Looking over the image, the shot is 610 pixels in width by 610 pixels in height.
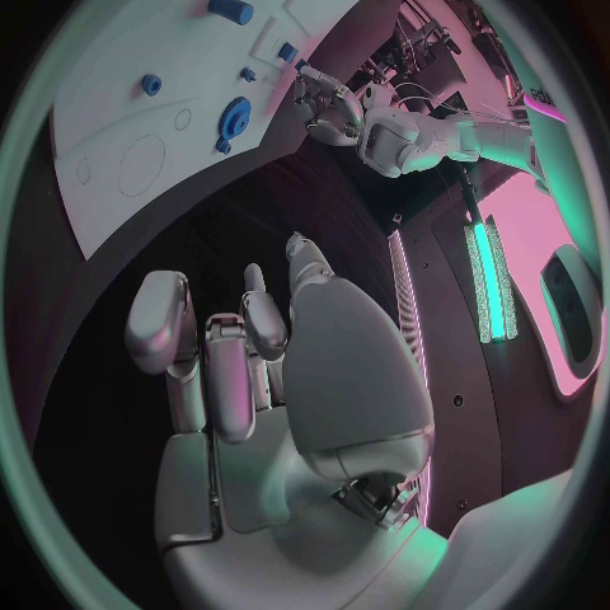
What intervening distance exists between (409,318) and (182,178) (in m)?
1.89

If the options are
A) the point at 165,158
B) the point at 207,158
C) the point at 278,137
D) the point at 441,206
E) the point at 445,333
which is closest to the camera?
the point at 165,158

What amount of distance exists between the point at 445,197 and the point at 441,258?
1.15m

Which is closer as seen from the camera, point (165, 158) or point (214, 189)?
point (165, 158)

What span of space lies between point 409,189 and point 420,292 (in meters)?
1.52

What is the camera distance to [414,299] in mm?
1613

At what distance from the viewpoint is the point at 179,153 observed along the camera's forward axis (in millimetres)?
156

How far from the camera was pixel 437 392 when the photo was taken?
101.5 centimetres

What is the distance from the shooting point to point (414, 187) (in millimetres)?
2103

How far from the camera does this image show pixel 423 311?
4.753ft

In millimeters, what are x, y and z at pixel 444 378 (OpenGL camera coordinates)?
(1130, -461, -1022)

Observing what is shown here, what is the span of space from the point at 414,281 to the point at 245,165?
6.517 feet

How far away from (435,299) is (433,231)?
36.95 inches

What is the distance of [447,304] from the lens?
1.26 m

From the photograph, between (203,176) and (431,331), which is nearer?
(203,176)

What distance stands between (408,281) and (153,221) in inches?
86.87

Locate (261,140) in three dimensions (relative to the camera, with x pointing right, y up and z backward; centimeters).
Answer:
(-9.4, 31.7, -33.5)

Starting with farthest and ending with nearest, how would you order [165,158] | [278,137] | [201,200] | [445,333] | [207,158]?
[445,333] → [278,137] → [201,200] → [207,158] → [165,158]

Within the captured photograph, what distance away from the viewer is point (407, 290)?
1.75 m

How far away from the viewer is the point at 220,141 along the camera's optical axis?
20.8 centimetres

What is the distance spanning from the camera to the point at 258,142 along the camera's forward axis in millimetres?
334

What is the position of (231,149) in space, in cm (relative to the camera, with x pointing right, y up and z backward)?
(-13.2, 24.1, -26.5)

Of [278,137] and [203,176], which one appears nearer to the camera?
[203,176]
